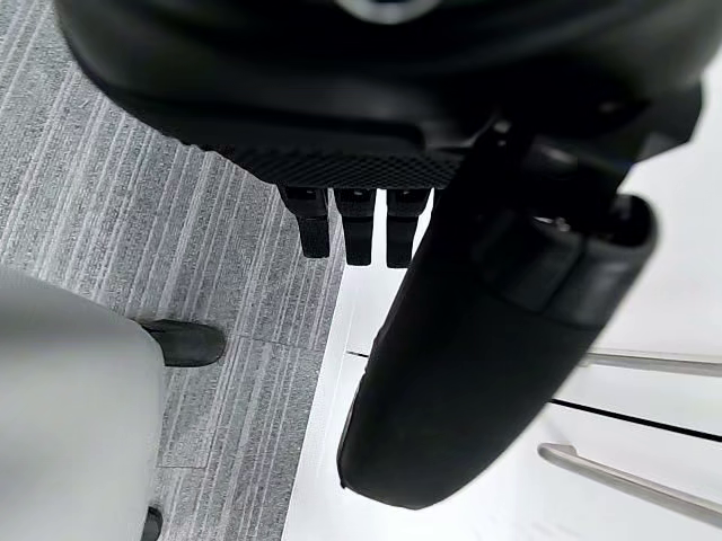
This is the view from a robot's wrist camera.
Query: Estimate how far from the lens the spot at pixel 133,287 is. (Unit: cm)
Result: ~51.3 centimetres
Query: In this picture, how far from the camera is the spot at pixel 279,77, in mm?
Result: ~41 millimetres
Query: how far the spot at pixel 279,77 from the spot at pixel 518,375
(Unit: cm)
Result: ~5.1 centimetres
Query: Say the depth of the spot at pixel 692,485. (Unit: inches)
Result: ~6.1 inches
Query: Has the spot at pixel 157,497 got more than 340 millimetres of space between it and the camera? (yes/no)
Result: yes
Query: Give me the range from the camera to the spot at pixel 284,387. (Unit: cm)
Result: ~60.9 centimetres
